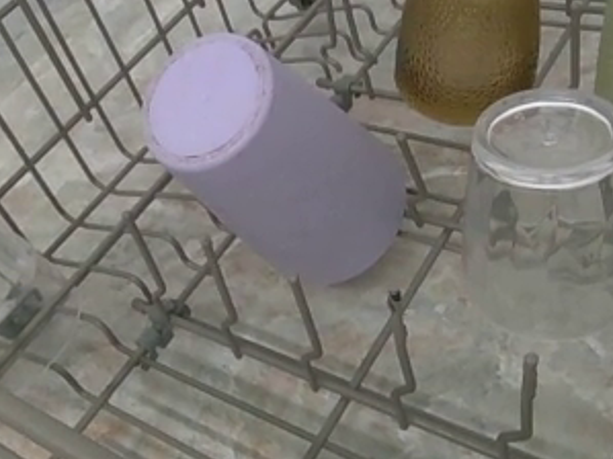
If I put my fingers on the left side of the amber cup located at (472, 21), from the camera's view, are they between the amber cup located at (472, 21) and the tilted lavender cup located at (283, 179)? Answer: Yes
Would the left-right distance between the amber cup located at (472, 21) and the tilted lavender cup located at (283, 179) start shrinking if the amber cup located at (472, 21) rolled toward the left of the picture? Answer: Yes
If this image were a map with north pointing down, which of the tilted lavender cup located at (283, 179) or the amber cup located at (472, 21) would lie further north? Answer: The tilted lavender cup
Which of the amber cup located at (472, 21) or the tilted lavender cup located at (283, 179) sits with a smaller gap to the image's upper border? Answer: The amber cup
